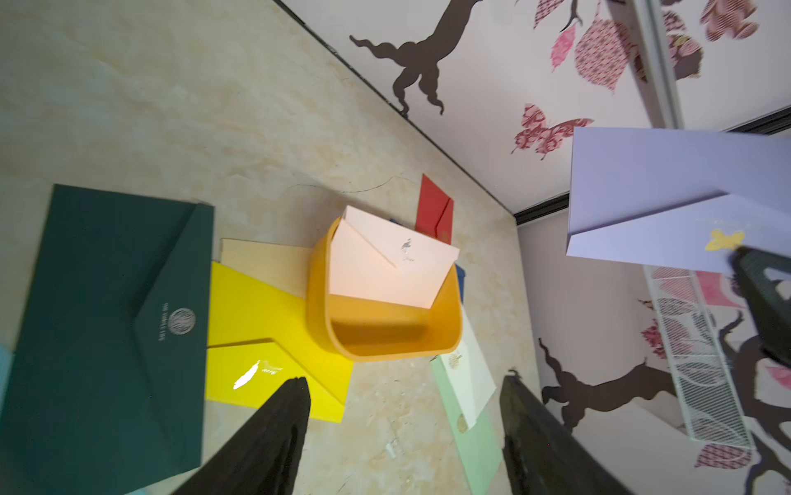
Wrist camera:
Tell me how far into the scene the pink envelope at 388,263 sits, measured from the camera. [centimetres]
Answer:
37.3 cm.
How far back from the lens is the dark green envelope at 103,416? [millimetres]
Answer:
204 mm.
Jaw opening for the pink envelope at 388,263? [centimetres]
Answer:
10.9 cm.
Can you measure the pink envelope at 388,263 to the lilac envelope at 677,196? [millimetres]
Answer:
287 mm.
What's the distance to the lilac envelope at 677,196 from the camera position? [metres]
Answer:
0.219 m.
